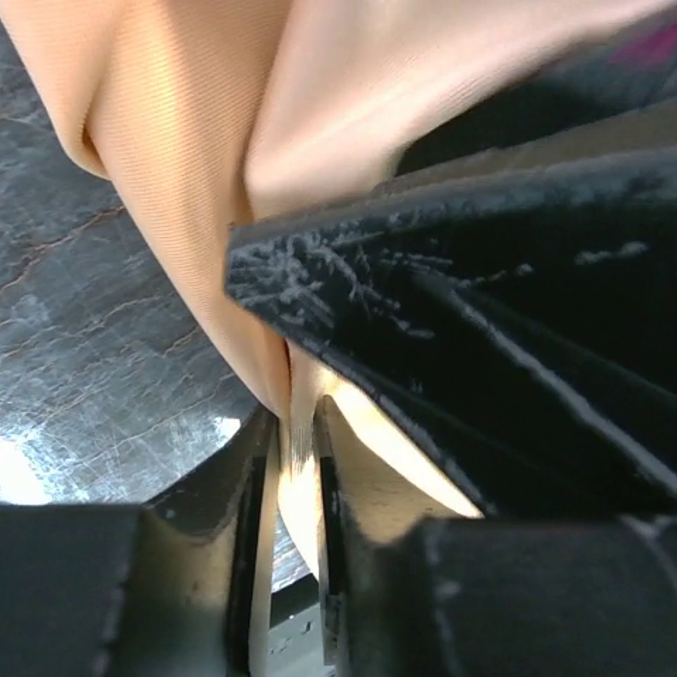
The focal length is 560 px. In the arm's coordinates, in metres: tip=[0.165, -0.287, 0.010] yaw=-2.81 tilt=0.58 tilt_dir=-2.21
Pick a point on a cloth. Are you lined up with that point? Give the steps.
Cloth: at (227, 113)
Spot straight below the gripper: (294, 409)
Gap right in the image ≈ -0.014 m
Gap up in the image ≈ 0.078 m
Image right, in the arm's axes = (cos(yaw), sin(yaw)) = (cos(-2.81), sin(-2.81)) = (-0.946, -0.326)
Image up, in the arm's axes = (-sin(yaw), cos(yaw)) = (0.326, -0.946)
Move = gap right * image right + gap up * image up = -0.014 * (-0.946, -0.326) + 0.078 * (0.326, -0.946) = (0.039, -0.069) m
Goal = tip + move = (0.165, -0.287) + (0.039, -0.069) = (0.204, -0.356) m
Length of the move = sqrt(0.039^2 + (-0.069)^2) = 0.079 m
Lined up (within 0.02 m)? 0.079 >= 0.02, so no
